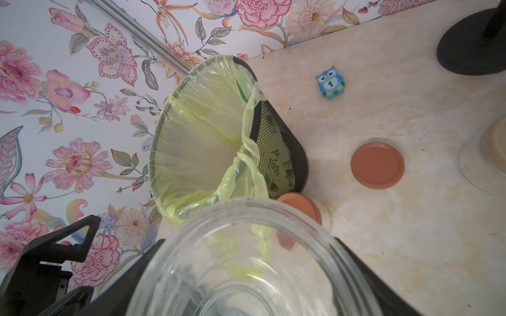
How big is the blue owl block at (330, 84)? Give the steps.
Actual size ≈ 6.5 cm
Edge pixels: (324, 71), (336, 95)
Size in the image = √((336 - 324)² + (95 - 71)²) = 27 px
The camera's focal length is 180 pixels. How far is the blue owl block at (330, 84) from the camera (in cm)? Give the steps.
Depth = focal length · actual size / size in the image = 180 · 6.5 / 27 = 43.3 cm
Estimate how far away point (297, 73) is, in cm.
51.1
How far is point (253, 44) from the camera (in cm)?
58.1
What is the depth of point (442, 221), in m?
0.277
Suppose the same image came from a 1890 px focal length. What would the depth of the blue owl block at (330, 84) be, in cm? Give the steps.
Depth = focal length · actual size / size in the image = 1890 · 6.5 / 27 = 455.0 cm
